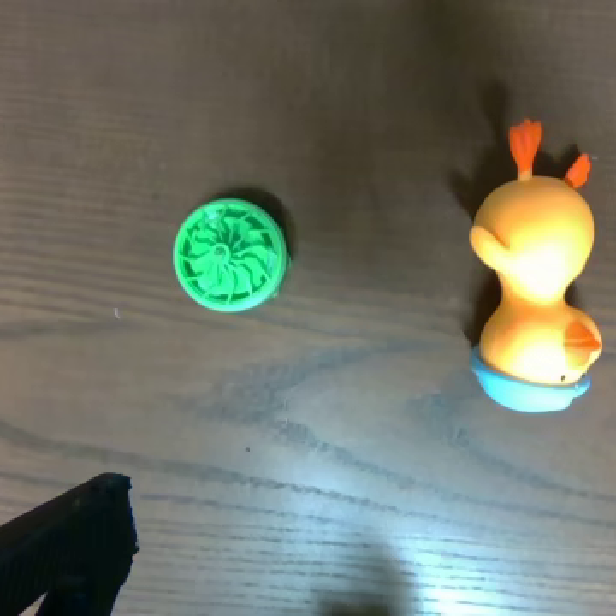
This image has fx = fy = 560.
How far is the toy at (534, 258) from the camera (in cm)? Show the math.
Actual size ~ 12.3 cm
Edges: (531, 122), (538, 411)
Apparent size = sqrt((538 - 531)**2 + (411 - 122)**2) = 289 px
Depth = focal length * actual size / apparent size = 560 * 12.3 / 289 = 23.8 cm
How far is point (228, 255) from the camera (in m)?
0.25
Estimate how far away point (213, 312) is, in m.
0.28
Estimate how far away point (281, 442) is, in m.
0.28
